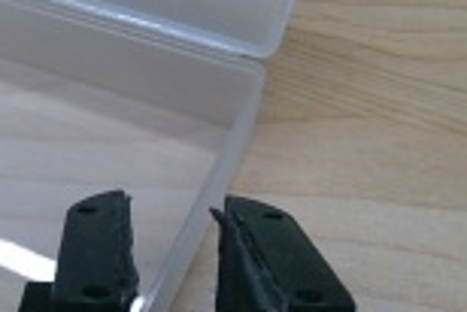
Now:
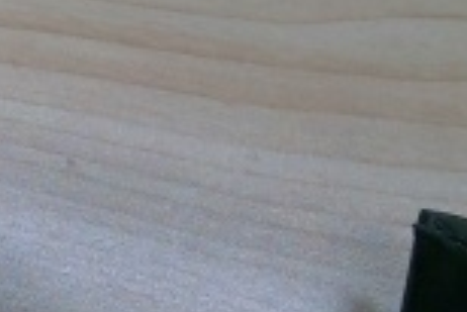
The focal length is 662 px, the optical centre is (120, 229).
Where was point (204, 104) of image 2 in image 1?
out of view
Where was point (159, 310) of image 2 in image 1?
out of view
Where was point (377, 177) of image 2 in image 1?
out of view
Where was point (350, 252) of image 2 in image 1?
out of view
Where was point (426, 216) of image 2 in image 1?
on the gripper
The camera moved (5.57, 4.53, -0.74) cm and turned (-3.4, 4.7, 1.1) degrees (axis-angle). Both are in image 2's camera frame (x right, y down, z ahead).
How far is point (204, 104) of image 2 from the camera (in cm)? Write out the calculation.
In image 1: out of view, so can't triangulate
Depth ≈ 12.6 cm
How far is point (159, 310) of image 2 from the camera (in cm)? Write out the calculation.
In image 1: out of view, so can't triangulate
Depth ≈ 10.6 cm
